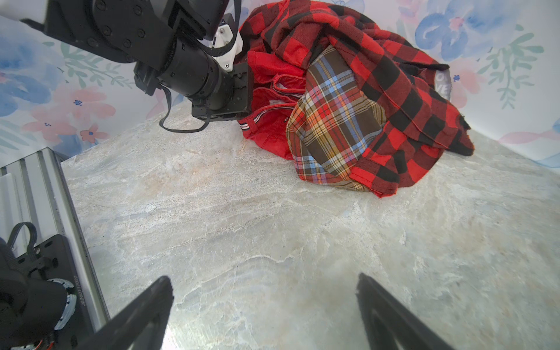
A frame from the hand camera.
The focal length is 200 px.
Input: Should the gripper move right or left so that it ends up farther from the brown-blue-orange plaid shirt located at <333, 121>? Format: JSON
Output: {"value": "left"}
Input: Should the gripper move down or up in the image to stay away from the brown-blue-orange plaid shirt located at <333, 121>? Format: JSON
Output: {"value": "down"}
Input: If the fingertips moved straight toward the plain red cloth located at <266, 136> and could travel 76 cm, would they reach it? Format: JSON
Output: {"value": true}
